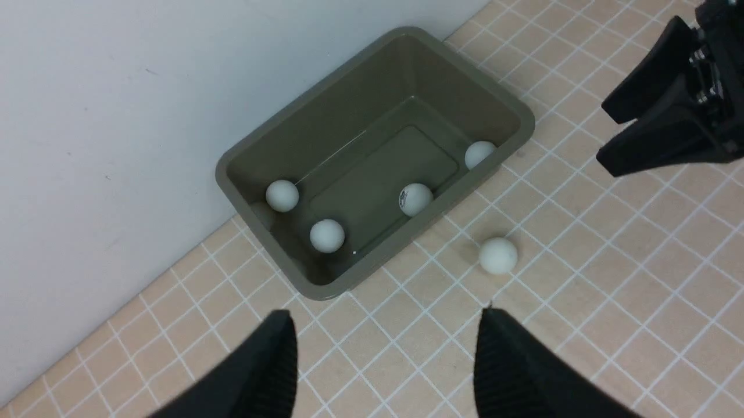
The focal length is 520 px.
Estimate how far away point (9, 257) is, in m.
0.509
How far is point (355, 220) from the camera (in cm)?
63.0
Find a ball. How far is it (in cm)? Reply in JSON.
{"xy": [497, 257], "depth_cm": 53.6}
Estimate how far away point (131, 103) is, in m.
0.490
